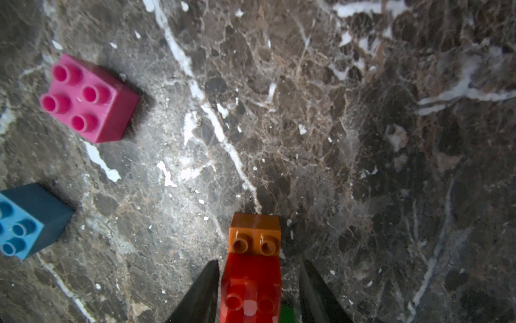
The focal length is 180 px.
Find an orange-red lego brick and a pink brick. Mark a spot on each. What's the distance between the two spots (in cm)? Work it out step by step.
Orange-red lego brick: at (255, 230), depth ≈ 10.6 cm
Pink brick: at (88, 100), depth ≈ 9.4 cm
Gap across the image ≈ 11.0 cm
Depth gap = 10.6 - 9.4 = 1.2 cm
Total distance = sqrt(gap across the image^2 + depth gap^2) = sqrt(11.0^2 + 1.2^2) = 11.1 cm
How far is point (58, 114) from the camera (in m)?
0.10
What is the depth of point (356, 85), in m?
0.11
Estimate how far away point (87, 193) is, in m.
0.13
